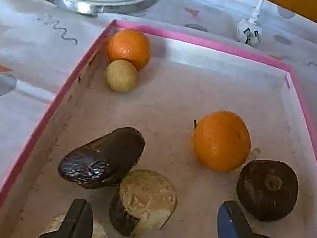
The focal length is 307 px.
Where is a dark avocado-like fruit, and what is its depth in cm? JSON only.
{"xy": [101, 158], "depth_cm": 15.4}
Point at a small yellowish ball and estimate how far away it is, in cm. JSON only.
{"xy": [122, 76], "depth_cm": 23.6}
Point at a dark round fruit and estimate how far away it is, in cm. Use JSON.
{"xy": [267, 190], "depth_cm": 17.5}
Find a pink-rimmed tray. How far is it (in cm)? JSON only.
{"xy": [307, 128], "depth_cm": 22.3}
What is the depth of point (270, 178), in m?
0.18
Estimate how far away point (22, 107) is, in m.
0.22
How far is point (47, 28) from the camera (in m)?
0.30
